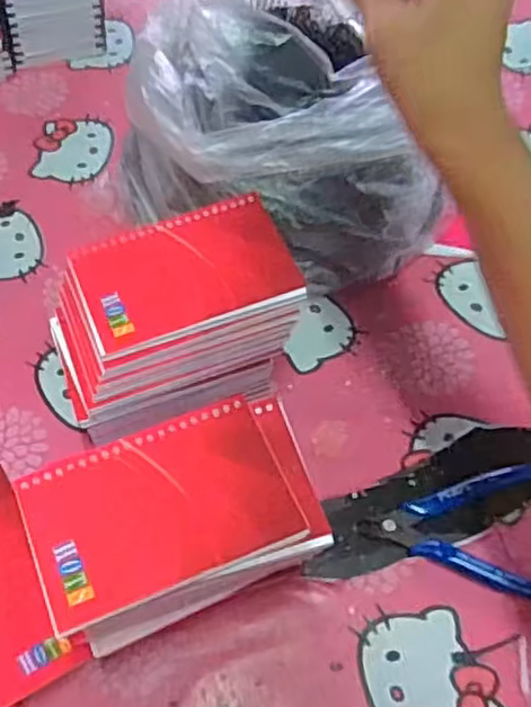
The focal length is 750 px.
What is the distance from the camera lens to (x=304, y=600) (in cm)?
48.4

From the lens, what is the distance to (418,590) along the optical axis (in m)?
0.489

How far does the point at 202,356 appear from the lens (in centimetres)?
46.5

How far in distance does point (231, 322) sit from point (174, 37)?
0.265 meters

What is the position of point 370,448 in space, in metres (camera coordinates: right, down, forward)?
(0.070, 0.065, 0.536)

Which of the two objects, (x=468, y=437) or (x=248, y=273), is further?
(x=468, y=437)

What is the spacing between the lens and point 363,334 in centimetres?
58.7

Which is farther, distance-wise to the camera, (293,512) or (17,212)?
(17,212)

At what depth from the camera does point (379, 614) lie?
0.482 metres

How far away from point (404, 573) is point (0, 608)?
0.812 ft

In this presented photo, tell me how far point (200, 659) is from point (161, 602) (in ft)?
0.379

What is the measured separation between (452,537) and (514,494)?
50 mm

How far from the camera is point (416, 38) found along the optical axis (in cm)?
34.7

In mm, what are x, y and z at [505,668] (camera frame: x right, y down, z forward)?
(138, 184, 472)

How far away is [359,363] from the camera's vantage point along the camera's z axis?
0.575 m

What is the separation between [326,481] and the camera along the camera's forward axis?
1.706 feet

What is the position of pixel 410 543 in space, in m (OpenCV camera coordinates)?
(0.091, 0.121, 0.503)

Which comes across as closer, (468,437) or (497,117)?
(497,117)

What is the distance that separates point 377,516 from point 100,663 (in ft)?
0.651

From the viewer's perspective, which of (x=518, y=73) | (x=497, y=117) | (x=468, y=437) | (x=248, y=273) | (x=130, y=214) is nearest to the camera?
(x=497, y=117)

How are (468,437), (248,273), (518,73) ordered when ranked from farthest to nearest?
(518,73), (468,437), (248,273)

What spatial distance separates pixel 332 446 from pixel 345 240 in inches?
5.82

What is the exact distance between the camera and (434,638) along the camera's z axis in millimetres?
476
